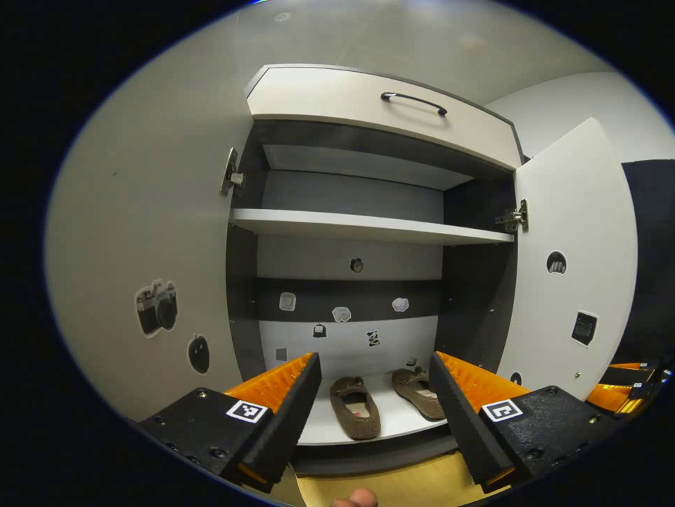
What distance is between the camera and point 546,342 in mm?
234

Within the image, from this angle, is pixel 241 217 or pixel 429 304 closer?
pixel 241 217

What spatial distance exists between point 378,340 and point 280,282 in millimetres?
300

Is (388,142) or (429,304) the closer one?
(388,142)

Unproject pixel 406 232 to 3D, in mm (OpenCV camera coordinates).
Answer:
(102, -37, 320)

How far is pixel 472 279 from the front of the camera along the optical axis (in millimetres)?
453

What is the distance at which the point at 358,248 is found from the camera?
1.764 feet

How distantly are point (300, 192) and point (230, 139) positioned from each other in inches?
12.60

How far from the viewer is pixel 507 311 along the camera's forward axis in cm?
34.3

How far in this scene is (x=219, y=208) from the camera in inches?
9.37

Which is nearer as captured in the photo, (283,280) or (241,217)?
(241,217)

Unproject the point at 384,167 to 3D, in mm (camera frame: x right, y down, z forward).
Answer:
(95, -212, 450)

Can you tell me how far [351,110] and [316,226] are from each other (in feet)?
0.681

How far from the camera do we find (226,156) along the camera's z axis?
21.8 cm

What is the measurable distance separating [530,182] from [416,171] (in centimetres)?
25.1

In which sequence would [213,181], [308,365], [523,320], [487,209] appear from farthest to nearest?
[487,209] → [523,320] → [213,181] → [308,365]

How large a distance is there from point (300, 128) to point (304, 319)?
0.455 metres

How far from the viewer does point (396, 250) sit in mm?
547

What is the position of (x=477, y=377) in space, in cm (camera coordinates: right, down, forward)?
(7.1, 7.7, 8.6)

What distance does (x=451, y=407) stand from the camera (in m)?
0.075

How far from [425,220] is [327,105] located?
41.1 centimetres

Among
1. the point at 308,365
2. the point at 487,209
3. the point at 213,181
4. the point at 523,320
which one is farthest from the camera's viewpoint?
the point at 487,209

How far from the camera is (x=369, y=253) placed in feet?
1.773
